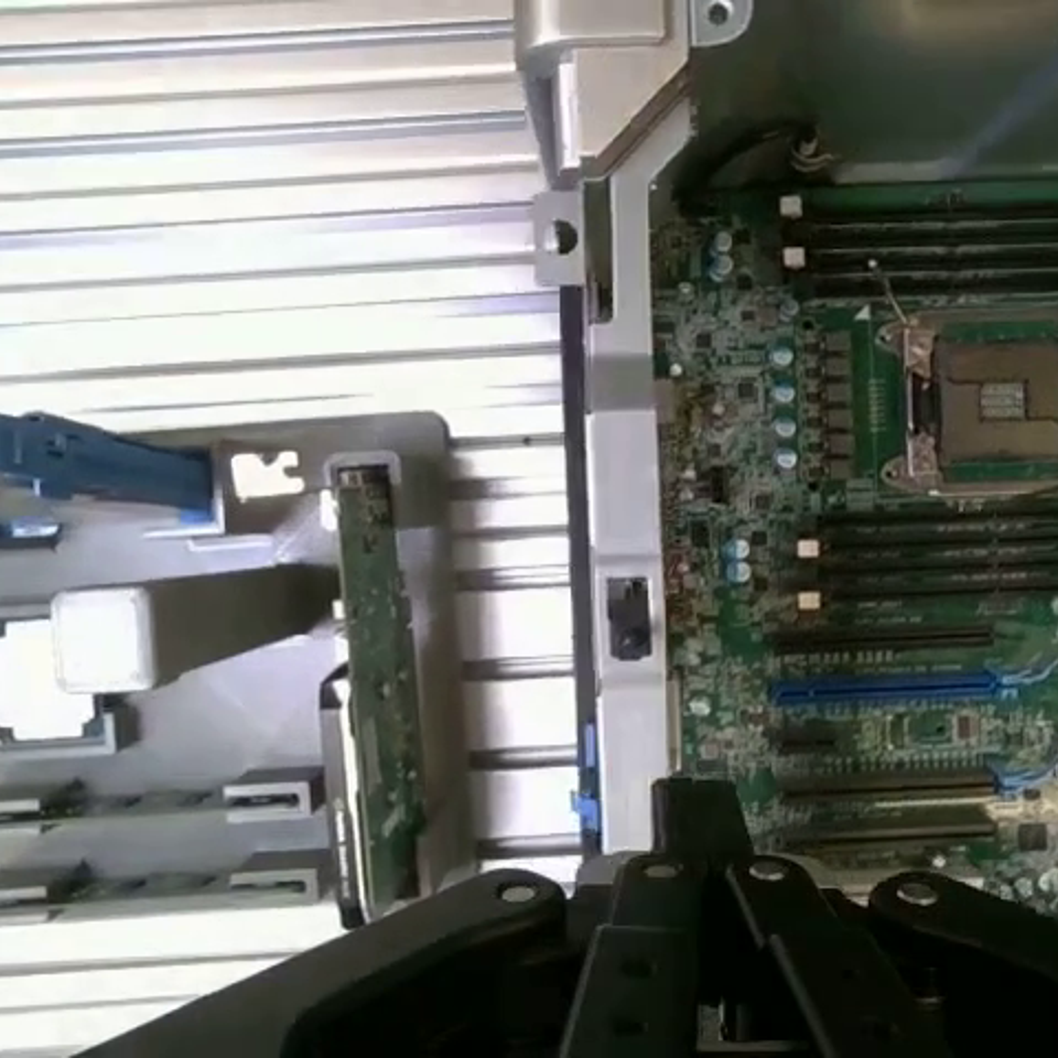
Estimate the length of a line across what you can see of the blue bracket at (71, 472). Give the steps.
Actual span: about 2.2 cm
Opposite edges: (68, 499), (78, 425)
Span in the image = sqrt((78 - 68)^2 + (499 - 425)^2) = 75 px
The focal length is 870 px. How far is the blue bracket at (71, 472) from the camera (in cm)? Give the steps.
Depth = focal length * actual span / span in the image = 870 * 2.2 / 75 = 25.5 cm
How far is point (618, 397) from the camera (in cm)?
21.0
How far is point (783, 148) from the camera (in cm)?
32.5
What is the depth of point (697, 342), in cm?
35.5
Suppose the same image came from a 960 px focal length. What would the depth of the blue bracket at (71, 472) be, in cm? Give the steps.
Depth = focal length * actual span / span in the image = 960 * 2.2 / 75 = 28.2 cm
